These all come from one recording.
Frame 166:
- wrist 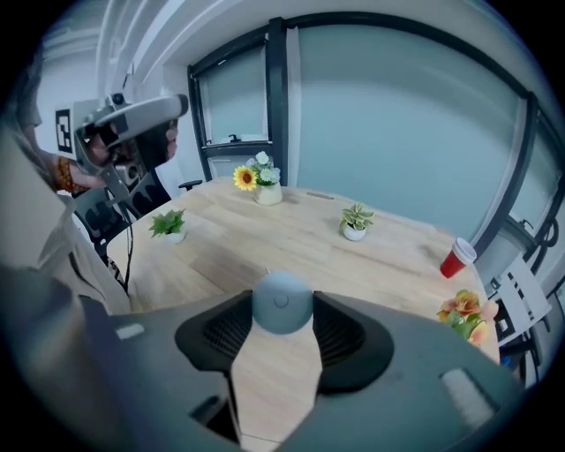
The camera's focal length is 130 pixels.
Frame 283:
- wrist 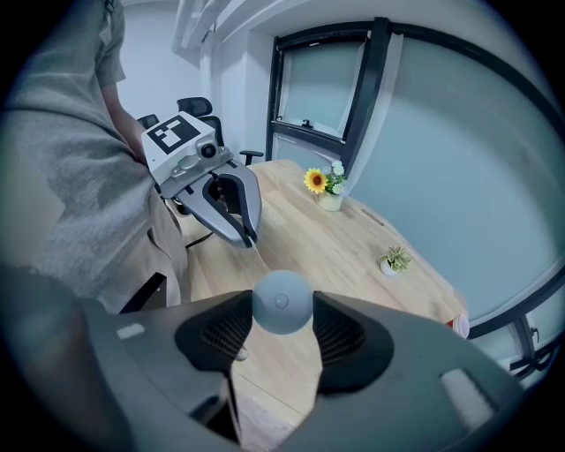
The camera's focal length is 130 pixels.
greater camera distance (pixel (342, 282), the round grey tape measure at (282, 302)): pixel (342, 282)
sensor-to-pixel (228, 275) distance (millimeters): 314
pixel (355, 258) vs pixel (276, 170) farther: pixel (276, 170)
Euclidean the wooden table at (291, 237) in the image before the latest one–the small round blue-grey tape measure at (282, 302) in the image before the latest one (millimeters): 261
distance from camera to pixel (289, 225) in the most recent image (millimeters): 452
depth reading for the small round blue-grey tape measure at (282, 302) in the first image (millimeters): 101
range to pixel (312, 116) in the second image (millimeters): 884
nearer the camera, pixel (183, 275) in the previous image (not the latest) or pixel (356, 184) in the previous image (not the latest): pixel (183, 275) in the previous image (not the latest)
